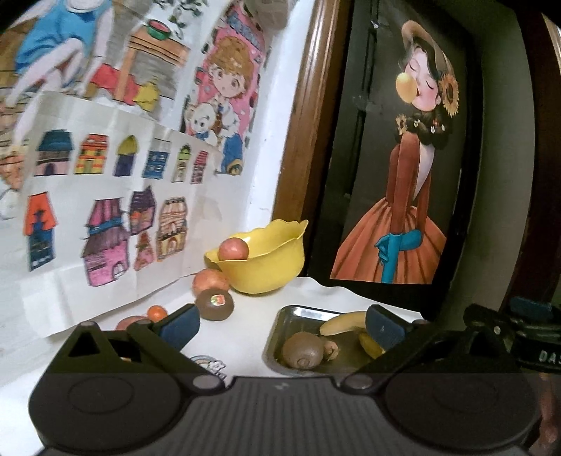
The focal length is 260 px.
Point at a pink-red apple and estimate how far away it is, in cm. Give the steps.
Pixel: (234, 249)
Opposite edges: (218, 249), (248, 248)
Apparent span = √((248 - 218)² + (249 - 248)²) = 30 px
True span ≈ 6.5 cm
Distance from the camera = focal length · true span / apparent span = 260 · 6.5 / 30 = 56.3 cm
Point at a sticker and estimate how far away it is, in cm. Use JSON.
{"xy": [215, 301], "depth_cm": 39.9}
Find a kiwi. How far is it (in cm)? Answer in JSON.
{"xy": [303, 349], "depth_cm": 32.1}
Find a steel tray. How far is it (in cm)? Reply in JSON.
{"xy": [296, 315], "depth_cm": 48.4}
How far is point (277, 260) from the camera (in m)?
0.473
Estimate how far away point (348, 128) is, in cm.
83.5
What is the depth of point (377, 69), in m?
0.794
